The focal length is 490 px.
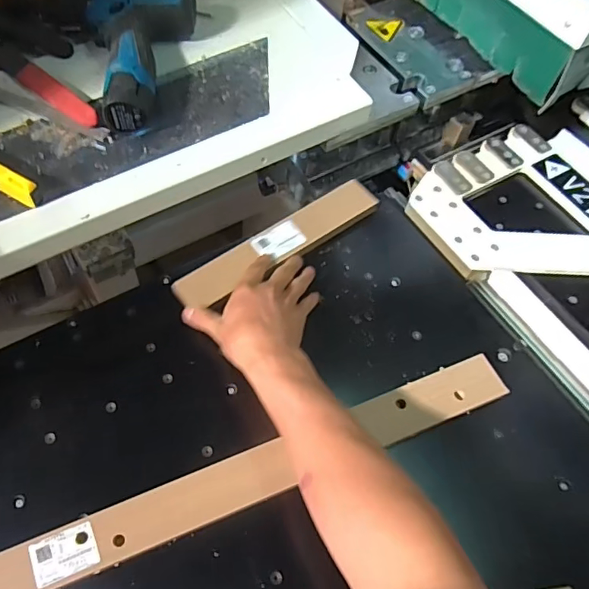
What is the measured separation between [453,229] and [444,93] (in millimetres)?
207

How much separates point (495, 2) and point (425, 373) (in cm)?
45.8

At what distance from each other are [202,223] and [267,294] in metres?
0.54

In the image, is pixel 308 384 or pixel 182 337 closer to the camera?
pixel 308 384

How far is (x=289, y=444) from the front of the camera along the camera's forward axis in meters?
0.43

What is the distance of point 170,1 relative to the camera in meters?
0.58

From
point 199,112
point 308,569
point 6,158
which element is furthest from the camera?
point 199,112

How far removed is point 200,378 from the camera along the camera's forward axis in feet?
1.78

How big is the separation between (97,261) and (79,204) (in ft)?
1.26

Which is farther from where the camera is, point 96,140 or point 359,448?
point 96,140

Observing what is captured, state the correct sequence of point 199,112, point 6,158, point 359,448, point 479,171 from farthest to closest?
point 479,171 > point 199,112 > point 6,158 > point 359,448

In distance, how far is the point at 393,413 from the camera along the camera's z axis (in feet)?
1.74

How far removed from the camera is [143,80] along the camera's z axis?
0.53 metres

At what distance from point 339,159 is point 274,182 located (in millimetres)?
129

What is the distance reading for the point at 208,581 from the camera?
43.6 cm

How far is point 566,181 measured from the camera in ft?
2.44

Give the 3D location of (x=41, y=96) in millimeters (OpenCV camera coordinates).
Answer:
(-282, -217, 544)

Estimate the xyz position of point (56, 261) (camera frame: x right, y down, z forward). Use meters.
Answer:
(-0.652, -0.088, 1.294)

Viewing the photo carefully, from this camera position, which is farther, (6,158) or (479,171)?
(479,171)

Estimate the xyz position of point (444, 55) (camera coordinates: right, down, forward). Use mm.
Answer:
(202, -326, 755)

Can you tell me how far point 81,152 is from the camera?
52.5cm

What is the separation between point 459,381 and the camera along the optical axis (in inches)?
21.88

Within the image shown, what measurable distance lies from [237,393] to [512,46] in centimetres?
54.1
